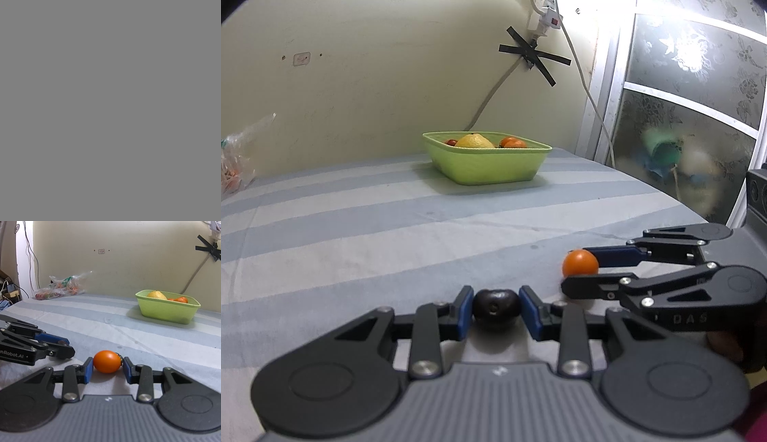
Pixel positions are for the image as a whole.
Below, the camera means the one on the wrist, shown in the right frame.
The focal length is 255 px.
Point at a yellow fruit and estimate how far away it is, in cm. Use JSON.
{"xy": [475, 141], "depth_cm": 34.3}
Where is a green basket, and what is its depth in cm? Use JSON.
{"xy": [490, 167], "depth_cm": 33.9}
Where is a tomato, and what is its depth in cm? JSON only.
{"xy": [580, 263], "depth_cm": 18.5}
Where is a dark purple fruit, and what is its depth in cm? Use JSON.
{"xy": [496, 308], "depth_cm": 14.0}
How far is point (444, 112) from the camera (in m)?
0.500
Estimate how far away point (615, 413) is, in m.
0.040
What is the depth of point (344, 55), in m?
0.314
